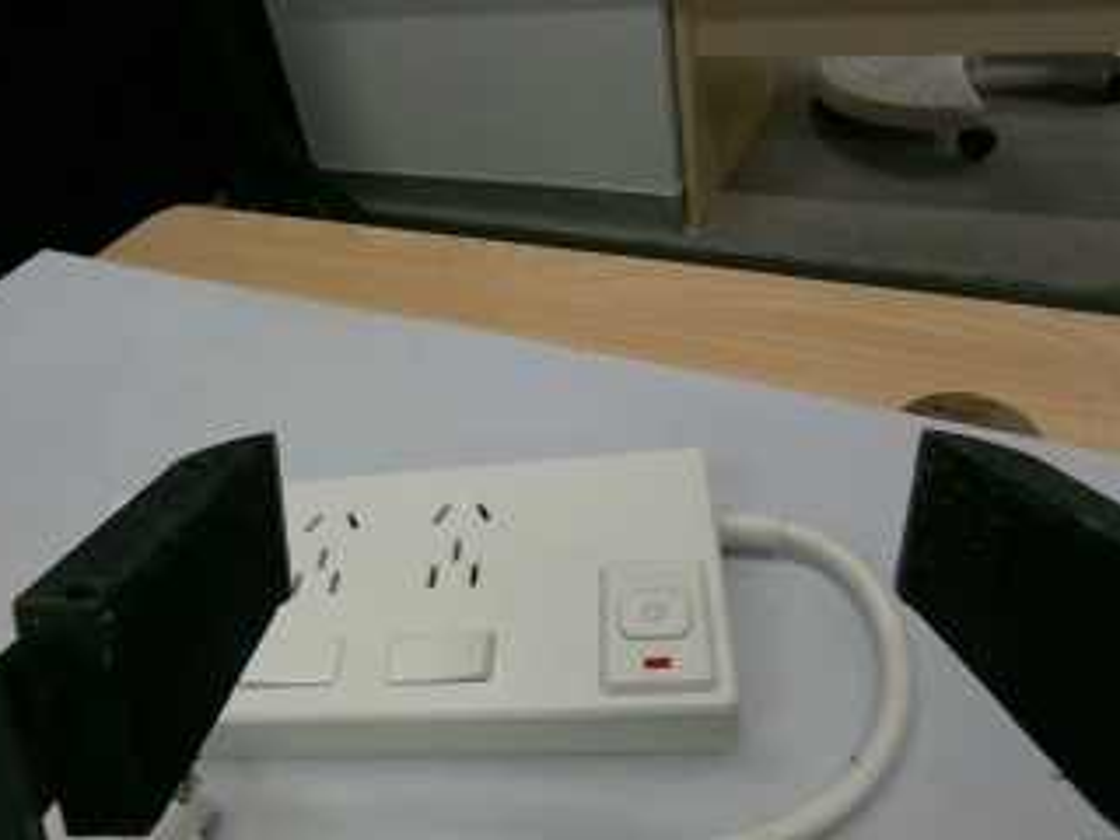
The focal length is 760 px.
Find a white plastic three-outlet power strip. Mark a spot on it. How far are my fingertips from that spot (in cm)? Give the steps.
Where the fingertips would meet: pixel (587, 463), depth: about 11.2 cm
White plastic three-outlet power strip: pixel (498, 621), depth: about 21.0 cm
Ahead = object depth - fingertip depth = 21.0 - 11.2 = 9.8 cm
Right of the fingertips: about -1.7 cm
Down from the fingertips: about 4.9 cm
Straight-line distance = sqrt(ahead^2 + right^2 + down^2) = sqrt(9.8^2 + (-1.7)^2 + 4.9^2) = 11.1 cm
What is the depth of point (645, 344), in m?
0.351
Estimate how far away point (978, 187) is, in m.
1.372
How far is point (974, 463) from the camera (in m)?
0.086
